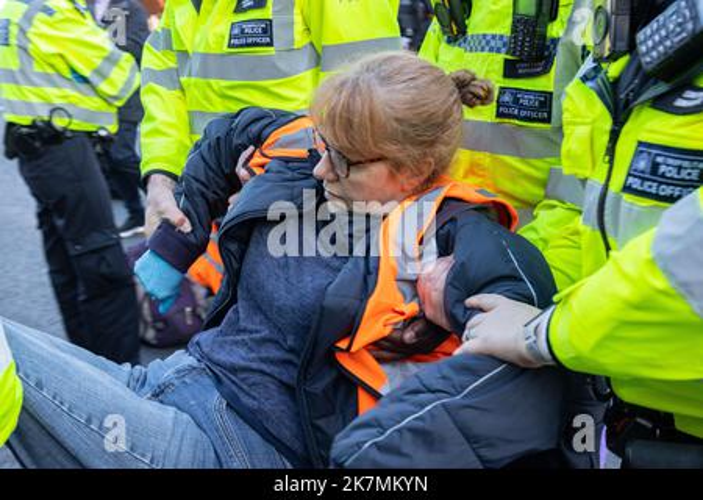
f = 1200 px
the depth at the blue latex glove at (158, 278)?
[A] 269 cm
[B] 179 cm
A
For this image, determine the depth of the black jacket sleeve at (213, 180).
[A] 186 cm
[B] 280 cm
B
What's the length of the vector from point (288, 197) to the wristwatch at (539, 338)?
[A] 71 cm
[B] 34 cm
A
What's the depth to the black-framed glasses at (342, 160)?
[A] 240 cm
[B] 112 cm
A
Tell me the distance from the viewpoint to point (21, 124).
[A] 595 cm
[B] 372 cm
B
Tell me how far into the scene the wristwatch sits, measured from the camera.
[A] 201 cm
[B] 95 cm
A
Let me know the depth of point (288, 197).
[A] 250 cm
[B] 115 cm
A
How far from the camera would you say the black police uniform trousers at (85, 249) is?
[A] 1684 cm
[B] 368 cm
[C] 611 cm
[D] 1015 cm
B
